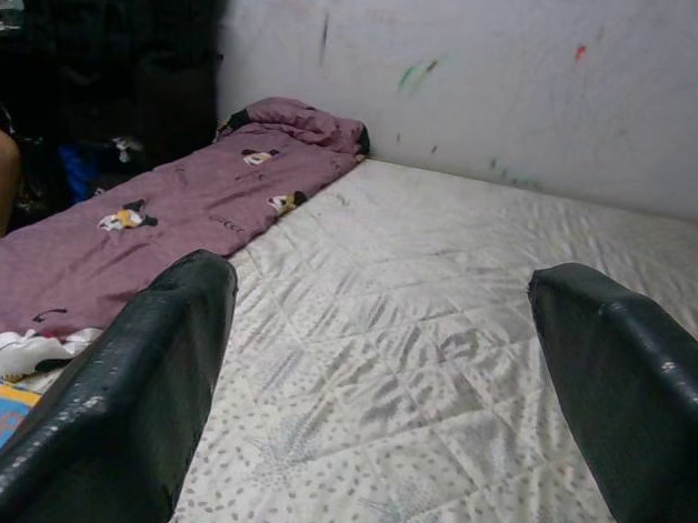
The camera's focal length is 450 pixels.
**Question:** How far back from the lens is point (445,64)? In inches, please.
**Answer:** approximately 51.3in

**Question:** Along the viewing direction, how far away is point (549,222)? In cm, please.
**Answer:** approximately 114.6cm

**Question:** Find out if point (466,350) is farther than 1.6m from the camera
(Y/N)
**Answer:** N

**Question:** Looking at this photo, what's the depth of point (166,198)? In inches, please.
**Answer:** approximately 41.4in

